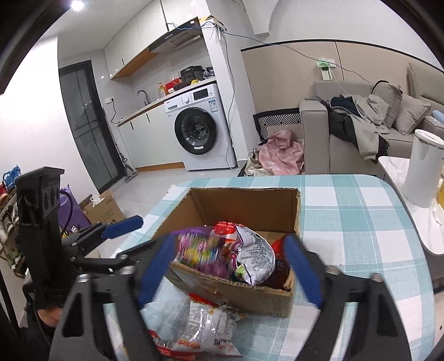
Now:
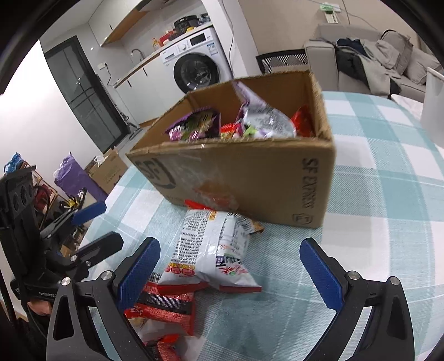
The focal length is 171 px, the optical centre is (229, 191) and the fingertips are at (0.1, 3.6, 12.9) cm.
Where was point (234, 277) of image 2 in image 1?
[226, 350]
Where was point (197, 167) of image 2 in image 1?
[202, 283]
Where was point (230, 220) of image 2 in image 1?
[224, 316]
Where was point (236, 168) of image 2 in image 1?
[230, 291]
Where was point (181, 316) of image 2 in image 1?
out of view
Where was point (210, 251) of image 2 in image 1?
[210, 336]
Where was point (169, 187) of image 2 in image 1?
[176, 280]
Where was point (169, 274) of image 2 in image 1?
[180, 346]
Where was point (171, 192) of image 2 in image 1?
[177, 283]
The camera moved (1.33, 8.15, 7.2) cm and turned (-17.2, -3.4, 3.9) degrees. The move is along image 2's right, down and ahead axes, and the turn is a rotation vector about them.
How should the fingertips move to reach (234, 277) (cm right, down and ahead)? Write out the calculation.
Same point in image 1: (226, 350)
Lens distortion: too large to triangulate
Estimated depth: about 12.8 cm
Right of the camera: about 0.4 cm
Down from the camera: about 7.1 cm
Offset = (right, down, depth) - fingertips = (0.4, 7.1, 12.8) - (0.1, 3.6, 12.9) = (0.3, 3.5, -0.1) cm
Would closing now pinch that exact spot? no
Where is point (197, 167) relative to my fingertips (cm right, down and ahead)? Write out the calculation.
Same point in image 1: (202, 283)
Lens distortion: too large to triangulate
Estimated depth: about 15.8 cm
Right of the camera = (x - centre x) * depth / focal length = (197 - 229) * 15.8 / 171 = -3.0 cm
Down from the camera = (y - centre y) * depth / focal length = (167 - 191) * 15.8 / 171 = -2.2 cm
Offset = (right, down, depth) - fingertips = (-3.0, -2.2, 15.8) - (0.1, 3.6, 12.9) = (-3.1, -5.8, 2.9) cm
Would closing now pinch that exact spot? no
